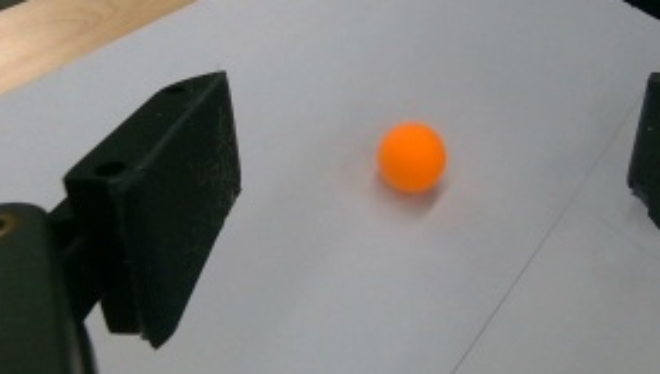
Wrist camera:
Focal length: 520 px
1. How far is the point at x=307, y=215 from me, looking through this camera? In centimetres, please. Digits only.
30.2
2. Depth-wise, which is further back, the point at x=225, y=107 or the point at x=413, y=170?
point at x=413, y=170
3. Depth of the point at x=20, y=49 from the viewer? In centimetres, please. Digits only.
39.5
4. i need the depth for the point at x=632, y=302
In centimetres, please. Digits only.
28.0
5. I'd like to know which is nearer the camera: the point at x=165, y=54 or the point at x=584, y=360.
point at x=584, y=360
